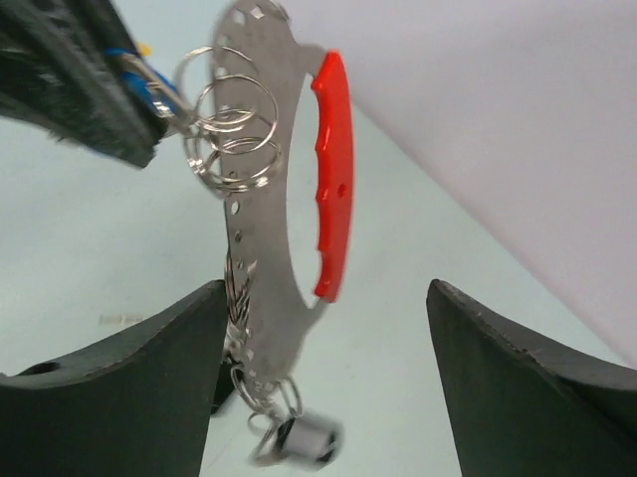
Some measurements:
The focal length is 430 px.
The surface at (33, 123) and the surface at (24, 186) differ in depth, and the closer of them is the surface at (33, 123).
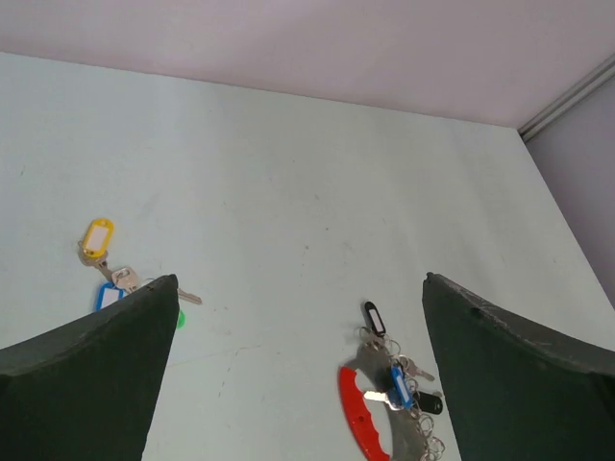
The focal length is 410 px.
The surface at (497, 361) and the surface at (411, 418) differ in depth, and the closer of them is the surface at (497, 361).
